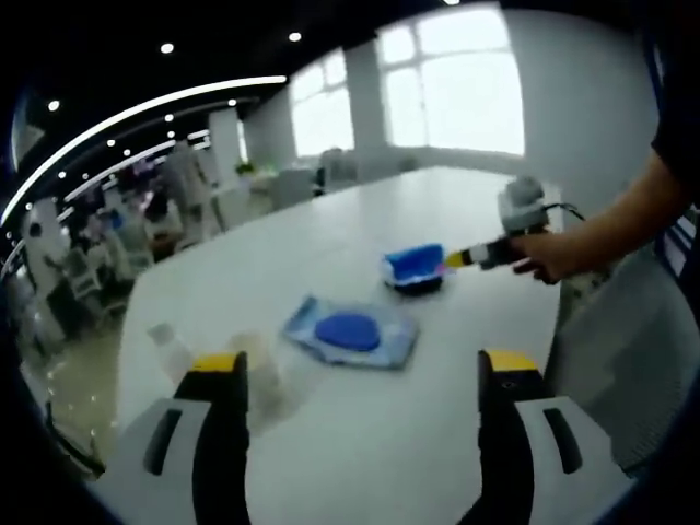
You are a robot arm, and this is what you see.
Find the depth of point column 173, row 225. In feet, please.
6.0
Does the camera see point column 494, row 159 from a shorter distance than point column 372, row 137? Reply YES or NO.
YES
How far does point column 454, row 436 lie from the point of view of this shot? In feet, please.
0.6
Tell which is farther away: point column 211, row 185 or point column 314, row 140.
point column 211, row 185
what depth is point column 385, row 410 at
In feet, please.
0.8
